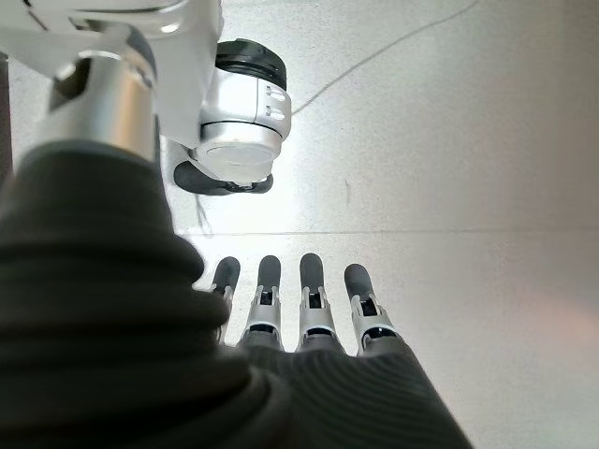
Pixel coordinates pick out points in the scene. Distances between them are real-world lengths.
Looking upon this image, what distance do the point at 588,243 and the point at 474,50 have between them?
0.426 m

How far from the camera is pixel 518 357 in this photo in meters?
0.541

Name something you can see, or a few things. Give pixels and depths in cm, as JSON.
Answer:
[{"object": "floor", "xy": [467, 167], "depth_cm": 49.6}]

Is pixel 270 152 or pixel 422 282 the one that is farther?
pixel 422 282

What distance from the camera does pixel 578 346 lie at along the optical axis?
544 mm

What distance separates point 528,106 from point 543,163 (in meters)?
0.107

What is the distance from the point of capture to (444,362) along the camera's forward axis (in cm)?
53.6

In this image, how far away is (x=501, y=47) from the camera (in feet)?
1.565

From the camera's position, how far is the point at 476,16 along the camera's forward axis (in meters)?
0.470

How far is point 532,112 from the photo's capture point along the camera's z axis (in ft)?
1.608

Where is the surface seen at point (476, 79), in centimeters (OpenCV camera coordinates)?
(35.1, -25.7, 48.1)

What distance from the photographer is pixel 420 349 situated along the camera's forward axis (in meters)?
0.531

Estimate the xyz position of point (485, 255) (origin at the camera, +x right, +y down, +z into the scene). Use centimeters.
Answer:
(39.0, 5.4, 51.6)

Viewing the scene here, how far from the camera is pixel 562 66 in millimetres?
484

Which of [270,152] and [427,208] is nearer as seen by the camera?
[270,152]

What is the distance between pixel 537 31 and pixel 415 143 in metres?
0.298

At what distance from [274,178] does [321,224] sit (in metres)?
0.116
